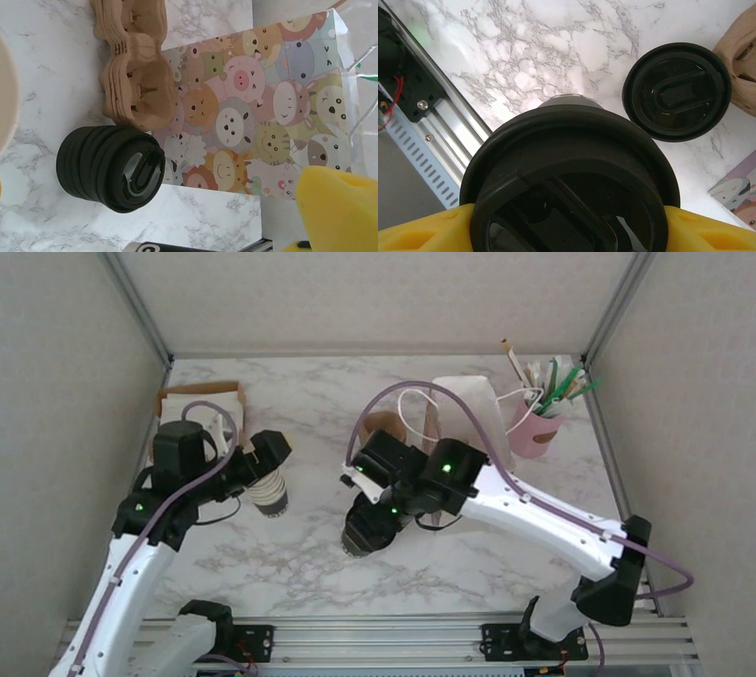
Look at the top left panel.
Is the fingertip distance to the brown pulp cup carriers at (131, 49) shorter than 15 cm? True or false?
False
